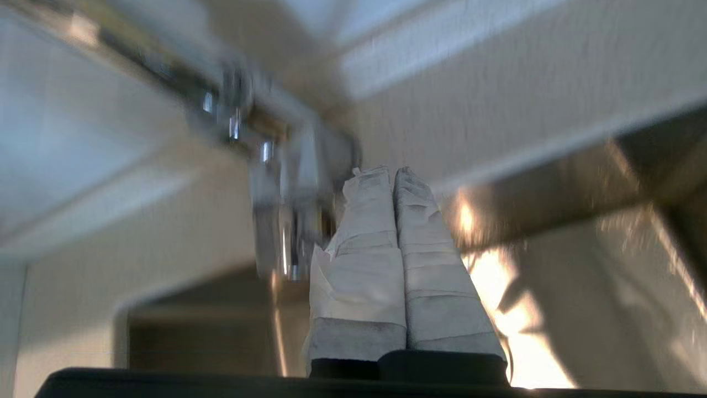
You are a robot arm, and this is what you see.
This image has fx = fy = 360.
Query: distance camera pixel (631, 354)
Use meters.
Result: Approximately 0.331 m
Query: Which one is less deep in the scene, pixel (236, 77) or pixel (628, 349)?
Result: Pixel (236, 77)
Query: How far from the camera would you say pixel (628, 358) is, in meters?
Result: Approximately 0.332 m
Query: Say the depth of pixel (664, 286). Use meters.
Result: Approximately 0.327 m
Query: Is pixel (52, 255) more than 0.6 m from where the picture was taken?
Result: No
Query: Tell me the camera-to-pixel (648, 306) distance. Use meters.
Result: Approximately 0.330 m
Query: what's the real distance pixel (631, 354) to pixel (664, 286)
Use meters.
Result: Approximately 0.071 m
